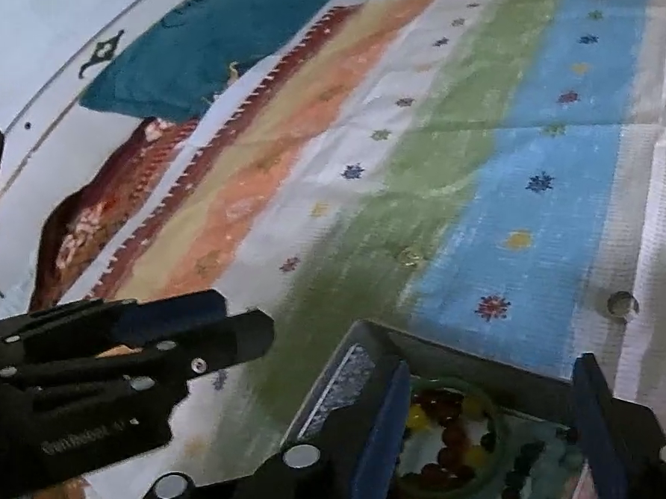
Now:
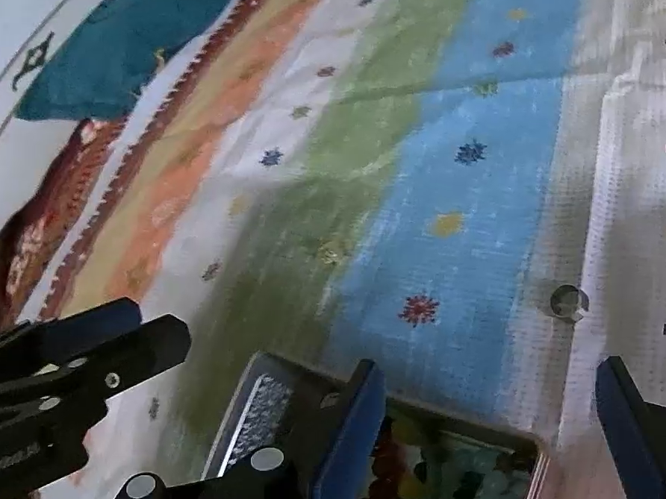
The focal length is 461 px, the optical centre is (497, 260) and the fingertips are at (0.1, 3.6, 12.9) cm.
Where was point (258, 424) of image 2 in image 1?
[344, 388]
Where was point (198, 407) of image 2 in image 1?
[270, 381]
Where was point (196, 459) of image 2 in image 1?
[263, 430]
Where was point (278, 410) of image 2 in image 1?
[361, 379]
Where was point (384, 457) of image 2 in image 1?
[453, 428]
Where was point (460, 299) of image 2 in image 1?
[529, 300]
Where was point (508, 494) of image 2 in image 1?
[564, 462]
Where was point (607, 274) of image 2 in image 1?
[654, 286]
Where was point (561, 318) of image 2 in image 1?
[615, 319]
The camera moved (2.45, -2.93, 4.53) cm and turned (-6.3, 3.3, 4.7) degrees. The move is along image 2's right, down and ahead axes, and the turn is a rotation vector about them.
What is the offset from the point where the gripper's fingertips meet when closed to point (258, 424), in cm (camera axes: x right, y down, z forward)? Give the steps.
Match in image 1: (344, 388)
Lens distortion: too large to triangulate
Depth by eye ≈ 19.2 cm
Right of the camera ≈ -11.6 cm
Down from the camera ≈ 8.0 cm
Offset = (right, down, depth) − fingertips = (-11.6, 8.0, 19.2) − (0.1, 3.6, 12.9) = (-11.7, 4.4, 6.3) cm
Between the fingers? no
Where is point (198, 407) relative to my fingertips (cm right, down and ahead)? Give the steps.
Match in image 1: (270, 381)
Lens distortion: too large to triangulate
Depth by eye ≈ 24.8 cm
Right of the camera ≈ -19.9 cm
Down from the camera ≈ 9.8 cm
Offset = (right, down, depth) − fingertips = (-19.9, 9.8, 24.8) − (0.1, 3.6, 12.9) = (-20.0, 6.2, 11.9) cm
Between the fingers? no
